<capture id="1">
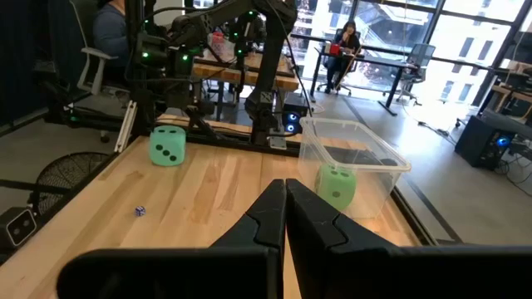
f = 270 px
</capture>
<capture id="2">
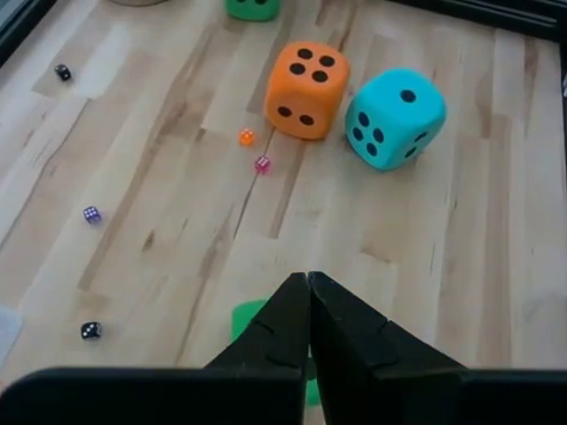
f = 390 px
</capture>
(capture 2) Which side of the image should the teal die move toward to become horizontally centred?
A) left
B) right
A
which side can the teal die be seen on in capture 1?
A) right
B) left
B
